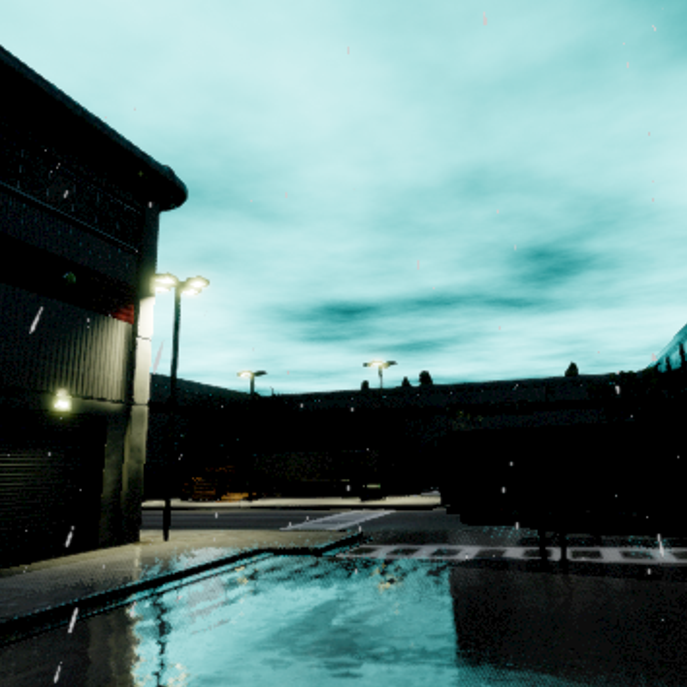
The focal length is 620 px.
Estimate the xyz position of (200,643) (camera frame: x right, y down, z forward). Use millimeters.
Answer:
(-2330, 4863, 10657)

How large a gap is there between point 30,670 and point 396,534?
58.7 ft

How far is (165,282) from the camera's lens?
24745 mm

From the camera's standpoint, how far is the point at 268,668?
922 centimetres

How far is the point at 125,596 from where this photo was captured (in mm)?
14348

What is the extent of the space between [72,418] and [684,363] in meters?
68.7

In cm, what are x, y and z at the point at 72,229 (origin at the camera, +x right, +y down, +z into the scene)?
(-921, -394, 2111)

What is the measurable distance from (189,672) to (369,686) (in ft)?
8.66

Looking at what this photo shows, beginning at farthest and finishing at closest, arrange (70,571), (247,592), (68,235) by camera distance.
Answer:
(68,235) → (70,571) → (247,592)

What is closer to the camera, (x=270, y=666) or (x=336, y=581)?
(x=270, y=666)

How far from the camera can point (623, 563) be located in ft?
56.2

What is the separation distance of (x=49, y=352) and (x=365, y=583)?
12089 mm

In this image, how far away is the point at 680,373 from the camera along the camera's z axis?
246ft

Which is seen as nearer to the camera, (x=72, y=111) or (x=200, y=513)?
(x=72, y=111)

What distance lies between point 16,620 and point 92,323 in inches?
473

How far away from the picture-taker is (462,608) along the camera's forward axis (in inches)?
493

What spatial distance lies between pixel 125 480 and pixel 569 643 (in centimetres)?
1711

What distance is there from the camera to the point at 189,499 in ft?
182

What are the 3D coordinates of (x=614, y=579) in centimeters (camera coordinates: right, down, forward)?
(640, 550, 1499)

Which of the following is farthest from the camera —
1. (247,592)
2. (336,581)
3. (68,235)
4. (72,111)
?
(68,235)

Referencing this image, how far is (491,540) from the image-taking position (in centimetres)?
2301

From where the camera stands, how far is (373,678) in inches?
341
